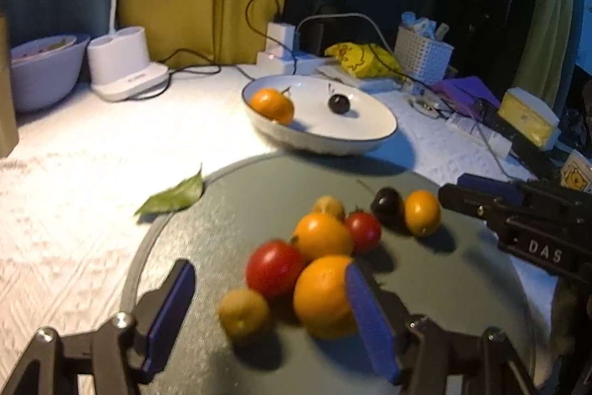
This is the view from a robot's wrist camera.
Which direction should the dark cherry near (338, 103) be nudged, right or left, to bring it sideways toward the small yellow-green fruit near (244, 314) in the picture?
left

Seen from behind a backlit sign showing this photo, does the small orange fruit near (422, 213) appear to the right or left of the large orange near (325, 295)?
left

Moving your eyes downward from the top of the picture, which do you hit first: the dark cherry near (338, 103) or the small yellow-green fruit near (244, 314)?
the dark cherry

